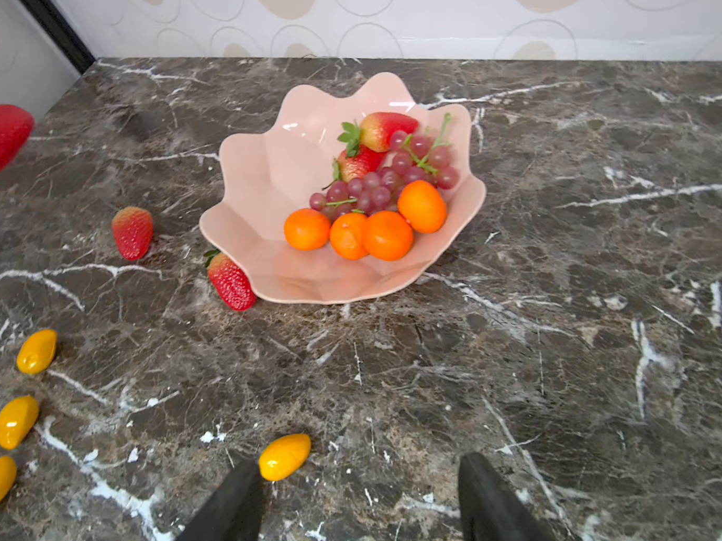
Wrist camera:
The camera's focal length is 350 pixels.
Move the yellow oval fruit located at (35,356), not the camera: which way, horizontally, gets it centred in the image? Right
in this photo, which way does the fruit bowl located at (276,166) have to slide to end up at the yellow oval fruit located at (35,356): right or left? Left
